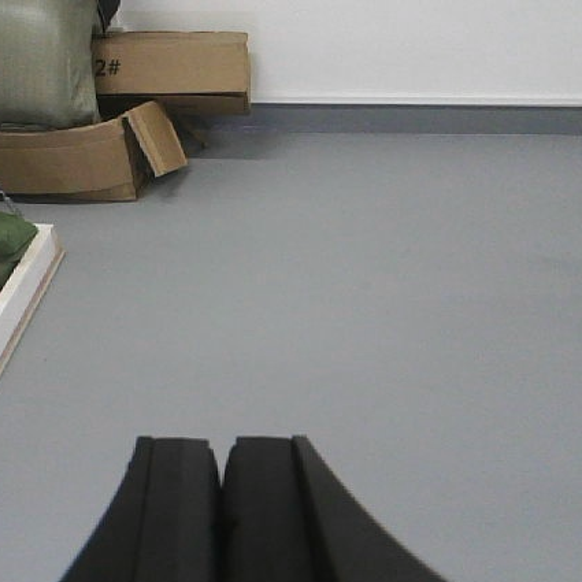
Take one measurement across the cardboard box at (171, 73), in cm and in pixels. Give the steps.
True span: about 25.9 cm
Edges: (171, 32), (171, 110)
Apparent span = 110 - 32 = 78 px
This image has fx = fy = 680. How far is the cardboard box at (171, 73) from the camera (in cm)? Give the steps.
Distance = focal length * true span / apparent span = 680 * 25.9 / 78 = 225.8 cm
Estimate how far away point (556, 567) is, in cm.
109.7
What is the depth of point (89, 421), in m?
1.379
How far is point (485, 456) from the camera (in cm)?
128.4
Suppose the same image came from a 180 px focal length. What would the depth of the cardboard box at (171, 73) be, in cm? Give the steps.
Distance = focal length * true span / apparent span = 180 * 25.9 / 78 = 59.8 cm
